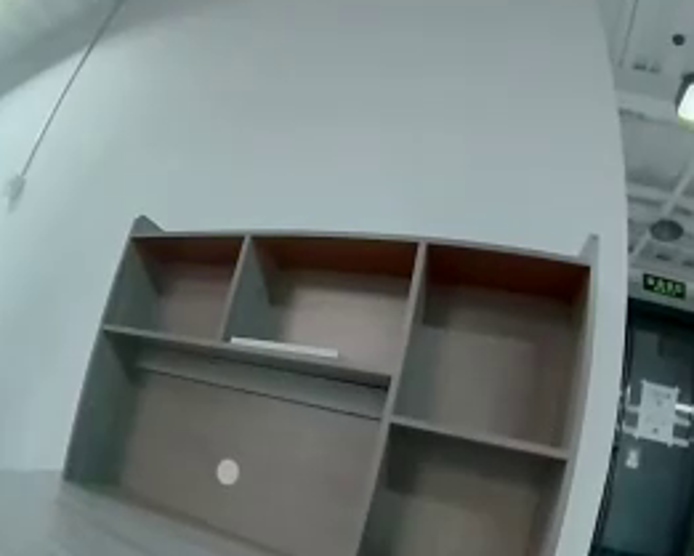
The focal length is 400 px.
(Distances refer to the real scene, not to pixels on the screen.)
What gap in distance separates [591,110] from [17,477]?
139.0 cm

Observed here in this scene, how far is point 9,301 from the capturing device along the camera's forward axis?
1112 mm

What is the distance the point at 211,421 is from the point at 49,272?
821 mm

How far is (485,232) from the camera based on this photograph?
0.778m

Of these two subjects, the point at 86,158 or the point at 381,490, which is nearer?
the point at 381,490

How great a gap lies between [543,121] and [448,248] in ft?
1.522

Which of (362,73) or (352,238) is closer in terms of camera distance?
(352,238)

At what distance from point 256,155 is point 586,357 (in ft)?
2.762

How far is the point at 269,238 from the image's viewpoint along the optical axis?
732mm

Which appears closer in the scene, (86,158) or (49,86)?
(86,158)

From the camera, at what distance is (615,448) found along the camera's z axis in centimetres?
277.7

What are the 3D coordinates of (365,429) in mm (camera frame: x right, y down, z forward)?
(36, 252, 647)

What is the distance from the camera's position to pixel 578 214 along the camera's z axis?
0.755 m

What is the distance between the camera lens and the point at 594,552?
7.974ft

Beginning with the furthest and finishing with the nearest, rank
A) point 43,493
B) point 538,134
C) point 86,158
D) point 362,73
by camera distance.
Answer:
1. point 86,158
2. point 362,73
3. point 538,134
4. point 43,493

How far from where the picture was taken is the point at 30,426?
868mm

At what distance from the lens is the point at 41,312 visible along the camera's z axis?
1.032m

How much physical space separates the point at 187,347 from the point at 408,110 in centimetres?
71.2

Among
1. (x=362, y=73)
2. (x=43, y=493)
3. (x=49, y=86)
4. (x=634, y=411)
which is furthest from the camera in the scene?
(x=634, y=411)

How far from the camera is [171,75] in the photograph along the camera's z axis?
132.4 centimetres

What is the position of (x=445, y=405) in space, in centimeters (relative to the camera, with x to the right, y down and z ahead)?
(16.7, 20.3, 64.0)

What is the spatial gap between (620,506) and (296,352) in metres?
3.388

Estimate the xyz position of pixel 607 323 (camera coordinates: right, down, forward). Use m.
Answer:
(0.448, 0.051, 0.652)
